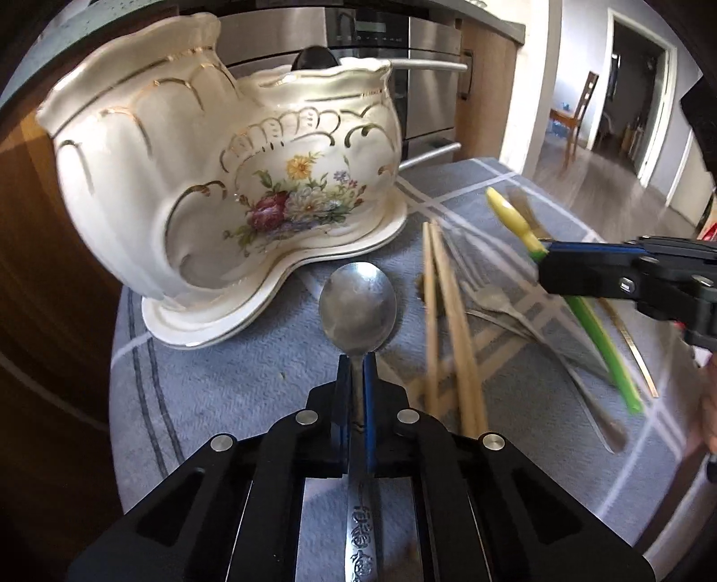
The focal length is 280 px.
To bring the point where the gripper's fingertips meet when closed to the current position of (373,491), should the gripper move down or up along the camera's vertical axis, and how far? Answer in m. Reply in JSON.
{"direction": "down", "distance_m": 0.049}

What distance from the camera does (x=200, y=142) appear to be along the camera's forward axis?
0.068 meters

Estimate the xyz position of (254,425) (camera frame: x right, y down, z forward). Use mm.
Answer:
(-50, 62, 115)

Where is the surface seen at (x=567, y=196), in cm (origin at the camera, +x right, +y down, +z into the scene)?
(126.2, -60.1, 123.9)

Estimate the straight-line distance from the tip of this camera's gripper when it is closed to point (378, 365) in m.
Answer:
0.011

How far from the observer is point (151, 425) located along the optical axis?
0.110 m

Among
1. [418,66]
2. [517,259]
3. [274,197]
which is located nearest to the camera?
[274,197]

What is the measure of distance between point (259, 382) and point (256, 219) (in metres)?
0.079

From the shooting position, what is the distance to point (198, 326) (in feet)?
0.404

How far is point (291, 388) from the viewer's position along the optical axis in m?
0.128

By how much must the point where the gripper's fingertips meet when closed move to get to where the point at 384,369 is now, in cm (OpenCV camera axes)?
(1.3, 0.2, 0.3)

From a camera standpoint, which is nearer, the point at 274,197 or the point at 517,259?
the point at 274,197

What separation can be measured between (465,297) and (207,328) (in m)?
0.145

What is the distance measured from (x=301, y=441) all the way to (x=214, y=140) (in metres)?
0.100

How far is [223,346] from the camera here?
0.142 m

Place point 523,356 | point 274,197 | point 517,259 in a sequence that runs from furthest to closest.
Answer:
point 517,259 > point 523,356 > point 274,197

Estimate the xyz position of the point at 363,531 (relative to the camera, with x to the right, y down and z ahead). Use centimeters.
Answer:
(0.2, 9.6, 8.2)

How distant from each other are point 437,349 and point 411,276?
54 mm

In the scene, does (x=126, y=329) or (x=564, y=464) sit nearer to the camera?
(x=564, y=464)

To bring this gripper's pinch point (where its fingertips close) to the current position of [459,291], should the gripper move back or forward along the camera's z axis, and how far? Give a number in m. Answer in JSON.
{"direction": "forward", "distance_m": 0.030}

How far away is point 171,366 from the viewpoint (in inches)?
5.22

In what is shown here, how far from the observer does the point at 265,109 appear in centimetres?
8.8

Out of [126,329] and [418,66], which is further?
[418,66]

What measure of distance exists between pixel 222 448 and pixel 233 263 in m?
0.077

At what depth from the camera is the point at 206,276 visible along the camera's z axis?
0.103m

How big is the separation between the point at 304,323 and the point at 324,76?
0.404ft

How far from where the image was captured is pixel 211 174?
7.7 centimetres
